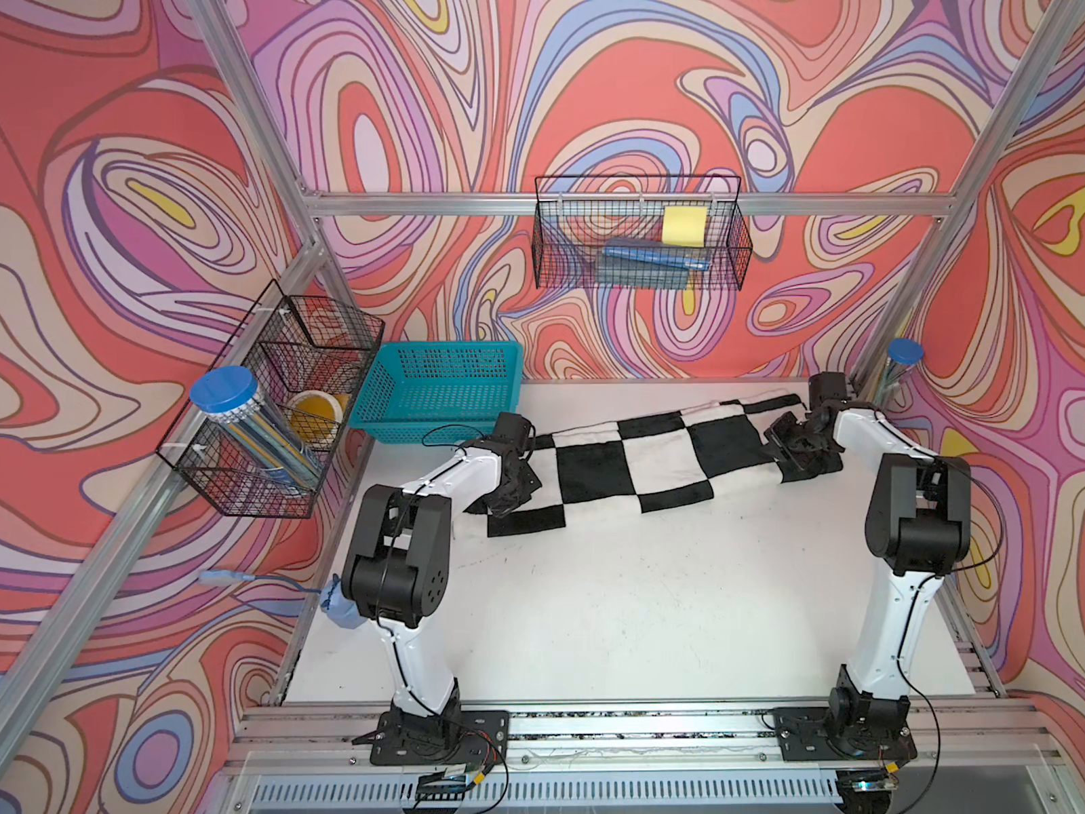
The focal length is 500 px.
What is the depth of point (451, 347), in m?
1.175
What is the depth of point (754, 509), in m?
1.005
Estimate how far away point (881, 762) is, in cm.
72.8
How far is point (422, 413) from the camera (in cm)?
116.8
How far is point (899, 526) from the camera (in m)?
0.572
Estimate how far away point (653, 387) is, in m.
1.257
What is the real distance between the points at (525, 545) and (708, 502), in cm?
37.3
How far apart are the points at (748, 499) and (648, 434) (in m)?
0.251
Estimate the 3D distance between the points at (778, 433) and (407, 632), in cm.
71.1
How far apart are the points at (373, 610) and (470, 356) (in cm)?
74.5
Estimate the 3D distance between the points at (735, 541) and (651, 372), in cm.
48.0
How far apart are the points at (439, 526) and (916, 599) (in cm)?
56.1
